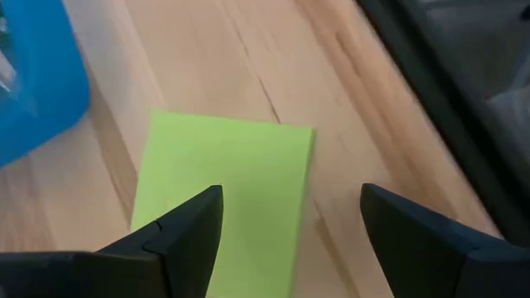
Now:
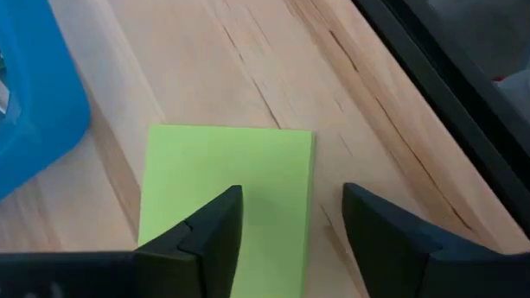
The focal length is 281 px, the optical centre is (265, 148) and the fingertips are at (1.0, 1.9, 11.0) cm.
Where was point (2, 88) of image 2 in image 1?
[4, 63]
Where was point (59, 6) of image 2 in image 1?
out of view
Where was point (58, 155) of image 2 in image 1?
[54, 133]
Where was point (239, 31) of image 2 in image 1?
[247, 28]
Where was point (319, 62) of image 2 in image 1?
[322, 62]
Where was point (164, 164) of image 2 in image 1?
[163, 152]
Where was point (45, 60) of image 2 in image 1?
[50, 39]
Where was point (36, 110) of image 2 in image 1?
[39, 87]
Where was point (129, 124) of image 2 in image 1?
[130, 110]
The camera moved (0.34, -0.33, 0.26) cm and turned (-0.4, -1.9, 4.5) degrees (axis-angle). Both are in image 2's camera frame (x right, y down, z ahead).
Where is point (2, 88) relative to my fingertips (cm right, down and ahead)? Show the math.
In image 1: (4, 63)
Lens distortion: small, but the parallax is too slight for a reliable depth
Depth ≈ 12.4 cm
Right of the camera ≈ -11.8 cm
Down from the camera ≈ -2.7 cm
From the fingertips = (right, down, depth) − fingertips = (-11.8, -2.7, 12.4) − (1.0, 1.9, 11.0) = (-12.8, -4.6, 1.4) cm
Would the fingertips close on that exact spot? no
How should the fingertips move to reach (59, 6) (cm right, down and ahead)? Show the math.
In image 1: out of view, so can't triangulate
Depth ≈ 15.5 cm
Right of the camera ≈ -11.6 cm
Down from the camera ≈ -8.0 cm
From the fingertips = (right, down, depth) − fingertips = (-11.6, -8.0, 15.5) − (1.0, 1.9, 11.0) = (-12.6, -9.9, 4.5) cm
Would the fingertips close on that exact spot? no
